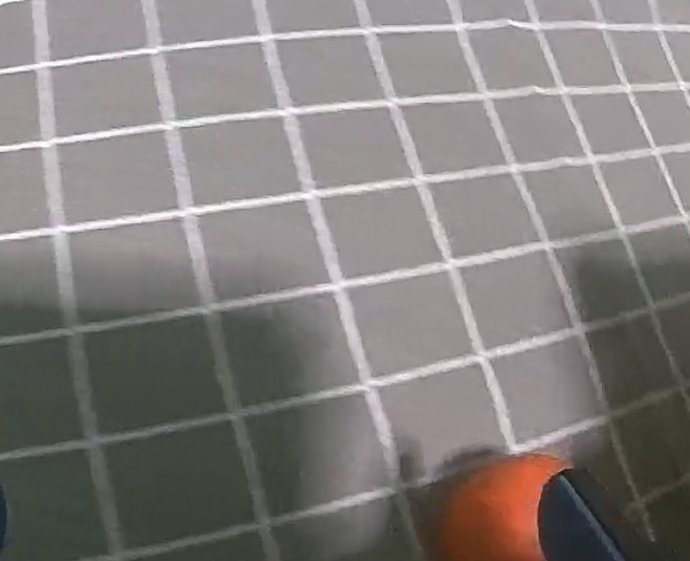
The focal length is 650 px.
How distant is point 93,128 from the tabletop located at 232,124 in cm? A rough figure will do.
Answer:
5 cm
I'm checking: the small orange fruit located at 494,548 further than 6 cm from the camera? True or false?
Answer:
True
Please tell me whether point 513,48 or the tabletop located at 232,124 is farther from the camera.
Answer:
Point 513,48
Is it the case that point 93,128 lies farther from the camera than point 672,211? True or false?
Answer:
False
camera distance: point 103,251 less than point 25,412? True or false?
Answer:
False
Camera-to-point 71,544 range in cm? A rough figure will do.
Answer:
15 cm
